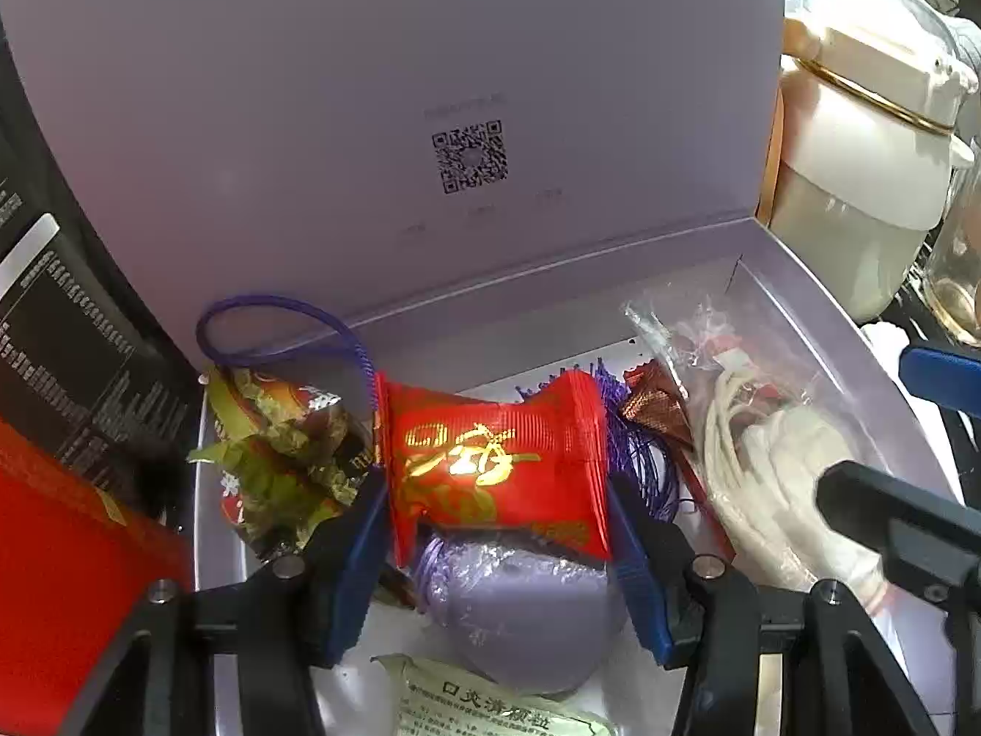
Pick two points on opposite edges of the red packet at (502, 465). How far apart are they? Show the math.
Physical size ≈ 5.2 cm
Edge pixels: (386, 469), (607, 463)
Size in pixels = √((607 - 386)² + (469 - 463)²) = 221 px
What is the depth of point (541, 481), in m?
0.095
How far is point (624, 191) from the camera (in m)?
0.131
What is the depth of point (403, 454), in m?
0.100
